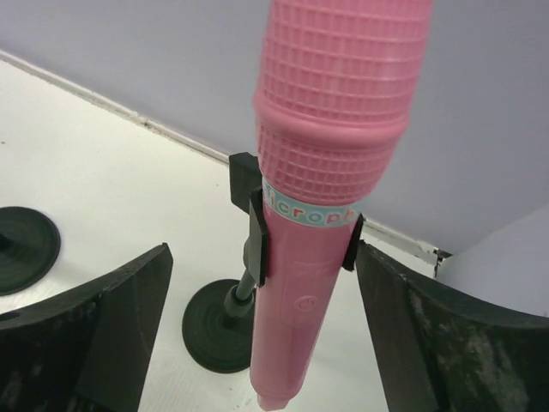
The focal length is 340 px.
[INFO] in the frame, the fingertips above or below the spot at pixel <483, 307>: above
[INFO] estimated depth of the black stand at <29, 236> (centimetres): 40
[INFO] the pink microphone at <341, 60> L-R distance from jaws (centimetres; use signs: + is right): 2
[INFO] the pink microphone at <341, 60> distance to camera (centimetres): 8
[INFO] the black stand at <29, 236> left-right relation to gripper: left
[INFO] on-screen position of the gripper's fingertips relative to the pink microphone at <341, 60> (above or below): below
